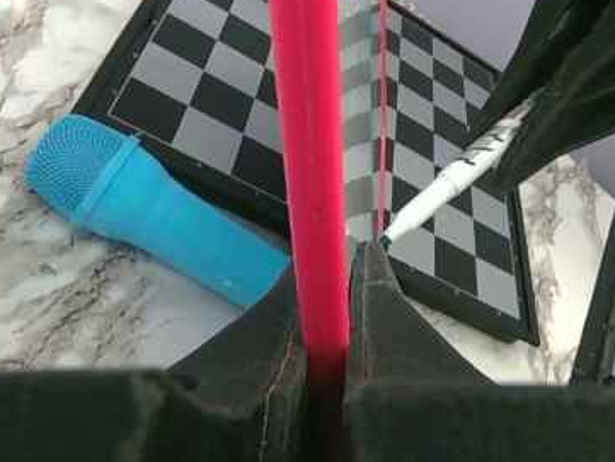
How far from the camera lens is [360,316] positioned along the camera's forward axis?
3.95 inches

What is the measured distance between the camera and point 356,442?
0.034 metres

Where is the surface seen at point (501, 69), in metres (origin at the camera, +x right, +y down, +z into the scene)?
(0.214, -0.178, 0.707)

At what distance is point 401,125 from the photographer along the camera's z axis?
49.8 centimetres

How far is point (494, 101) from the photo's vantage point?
0.753 ft

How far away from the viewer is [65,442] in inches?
1.36

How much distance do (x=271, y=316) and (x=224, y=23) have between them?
386mm

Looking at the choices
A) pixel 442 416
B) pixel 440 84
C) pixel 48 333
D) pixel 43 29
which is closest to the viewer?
pixel 442 416

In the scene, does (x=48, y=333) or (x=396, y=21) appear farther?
(x=396, y=21)

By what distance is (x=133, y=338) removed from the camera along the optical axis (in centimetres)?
31.8

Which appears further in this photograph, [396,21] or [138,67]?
[396,21]

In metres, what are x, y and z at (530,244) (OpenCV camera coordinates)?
(0.184, 0.011, 0.537)

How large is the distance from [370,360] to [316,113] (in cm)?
3.2

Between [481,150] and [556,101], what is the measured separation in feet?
0.099

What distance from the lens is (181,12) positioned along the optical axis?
435 mm

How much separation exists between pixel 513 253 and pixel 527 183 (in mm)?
134

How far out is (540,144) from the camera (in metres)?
0.227

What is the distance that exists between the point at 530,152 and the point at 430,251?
0.209 metres

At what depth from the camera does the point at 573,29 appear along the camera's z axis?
0.223m

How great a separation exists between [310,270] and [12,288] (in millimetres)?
254

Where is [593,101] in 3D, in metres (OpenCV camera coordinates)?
(0.104, -0.047, 0.231)

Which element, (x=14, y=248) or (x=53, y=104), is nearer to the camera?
(x=14, y=248)

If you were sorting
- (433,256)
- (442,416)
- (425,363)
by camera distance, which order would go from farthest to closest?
1. (433,256)
2. (425,363)
3. (442,416)
